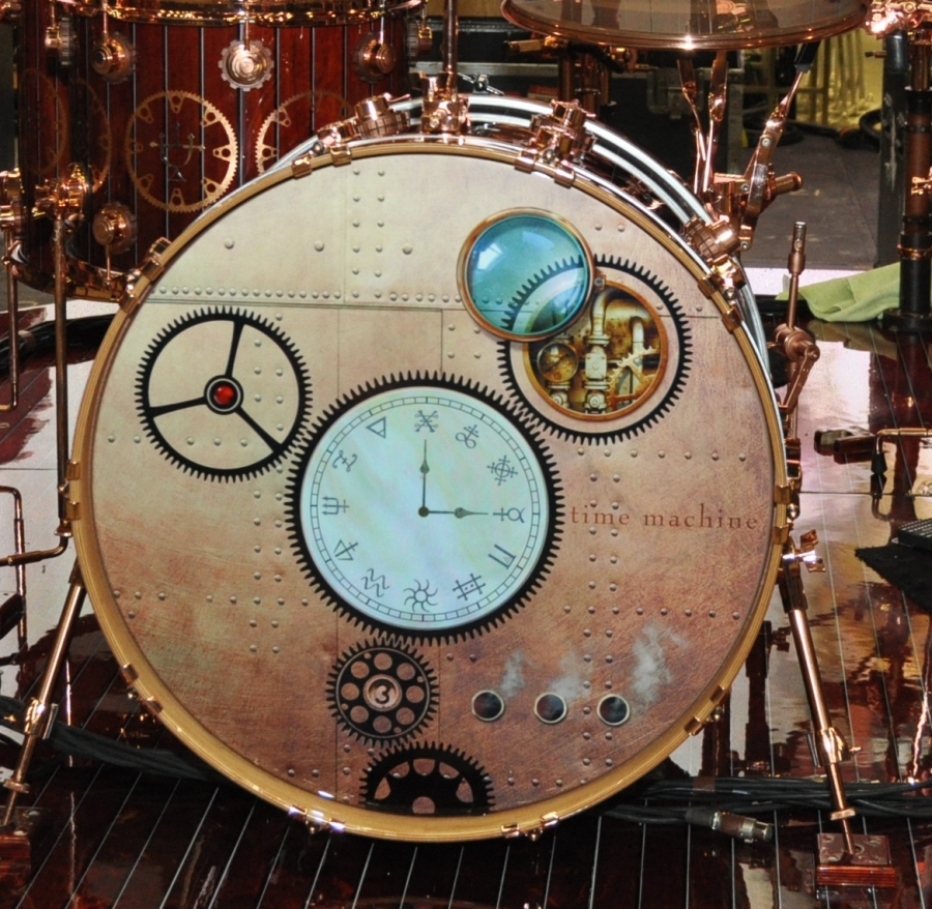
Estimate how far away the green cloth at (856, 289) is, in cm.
553.9
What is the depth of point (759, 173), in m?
3.121
